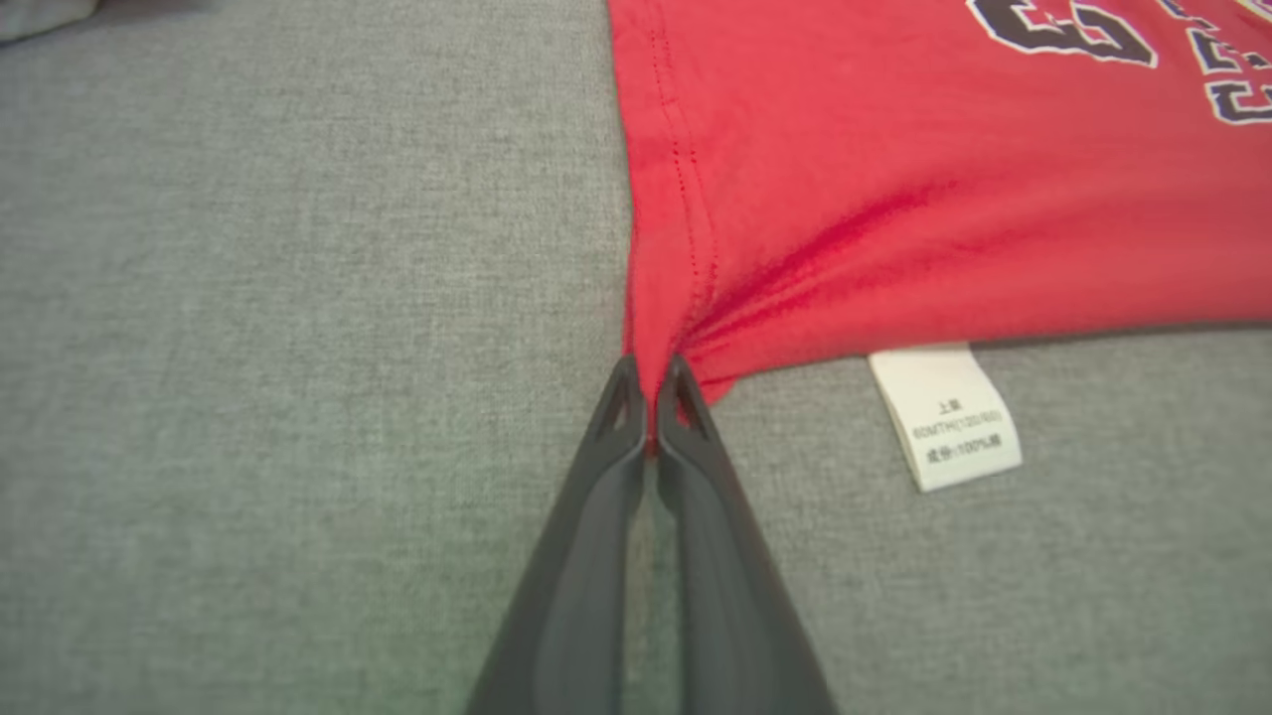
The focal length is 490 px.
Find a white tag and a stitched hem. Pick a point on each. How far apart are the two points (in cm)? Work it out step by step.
White tag: at (949, 417), depth ~ 10.1 cm
Stitched hem: at (686, 179), depth ~ 11.8 cm
Difference in the image plane ~ 7.7 cm
Depth difference = 11.8 - 10.1 = 1.7 cm
Straight-line distance = sqrt(difference in the image plane**2 + depth difference**2) = sqrt(7.7**2 + 1.7**2) = 7.9 cm
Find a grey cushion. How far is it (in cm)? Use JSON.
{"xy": [249, 349], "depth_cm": 9.3}
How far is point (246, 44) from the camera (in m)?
0.13
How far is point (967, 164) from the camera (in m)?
0.13
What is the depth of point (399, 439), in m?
0.09
